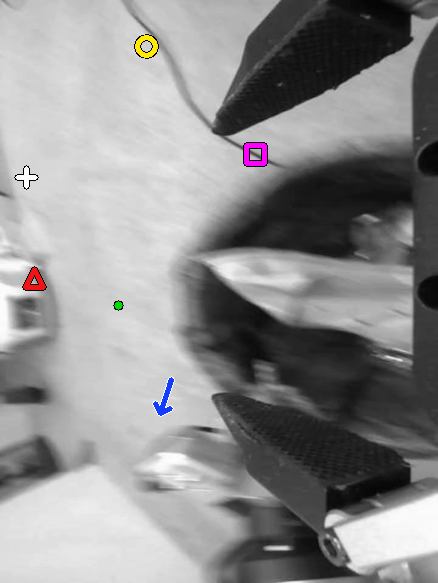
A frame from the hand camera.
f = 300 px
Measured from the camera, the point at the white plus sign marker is 50.6 inches away.
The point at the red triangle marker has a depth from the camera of 59.7 inches.
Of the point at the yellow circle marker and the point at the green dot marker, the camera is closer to the point at the yellow circle marker.
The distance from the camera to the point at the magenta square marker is 26.3 inches.
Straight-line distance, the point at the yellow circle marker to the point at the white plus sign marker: 28.9 inches.
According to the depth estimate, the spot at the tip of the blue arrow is 43.5 inches from the camera.
